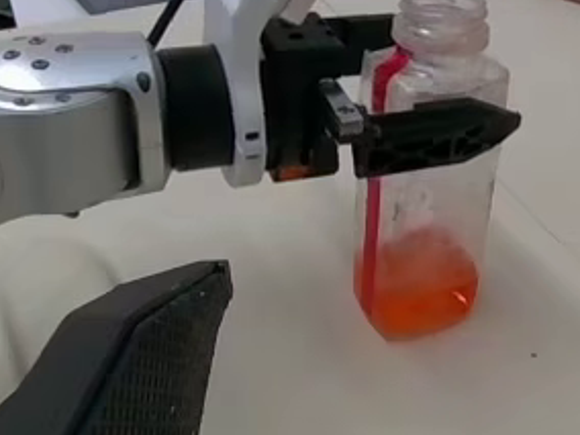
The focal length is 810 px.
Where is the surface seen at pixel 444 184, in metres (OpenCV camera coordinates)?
(0.067, -0.014, 0.343)

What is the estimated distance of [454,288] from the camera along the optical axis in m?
0.381

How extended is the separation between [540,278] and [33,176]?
0.251 metres

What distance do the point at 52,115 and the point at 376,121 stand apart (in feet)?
0.383

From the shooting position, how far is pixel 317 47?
323 millimetres

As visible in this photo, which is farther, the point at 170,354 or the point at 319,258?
the point at 319,258

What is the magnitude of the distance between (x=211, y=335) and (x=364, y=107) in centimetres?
23.0

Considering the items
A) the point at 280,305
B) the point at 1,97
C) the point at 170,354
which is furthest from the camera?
the point at 280,305

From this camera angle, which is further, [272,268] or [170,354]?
[272,268]

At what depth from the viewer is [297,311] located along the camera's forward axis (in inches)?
15.81

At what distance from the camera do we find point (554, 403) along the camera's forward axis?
34.9 centimetres

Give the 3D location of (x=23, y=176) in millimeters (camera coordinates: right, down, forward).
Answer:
(-91, -14, 297)

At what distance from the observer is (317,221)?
1.492ft

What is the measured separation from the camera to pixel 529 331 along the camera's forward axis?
0.383 meters

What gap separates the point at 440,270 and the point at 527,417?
0.254ft

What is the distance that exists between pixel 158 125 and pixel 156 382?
0.238m

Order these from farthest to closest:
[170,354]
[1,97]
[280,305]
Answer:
[280,305]
[1,97]
[170,354]

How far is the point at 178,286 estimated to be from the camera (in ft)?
0.306

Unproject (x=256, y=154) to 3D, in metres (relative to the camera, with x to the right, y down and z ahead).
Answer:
(-0.013, -0.026, 0.328)

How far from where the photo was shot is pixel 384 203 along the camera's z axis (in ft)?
1.129

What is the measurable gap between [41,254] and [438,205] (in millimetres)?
215

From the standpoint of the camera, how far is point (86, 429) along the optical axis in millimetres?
68
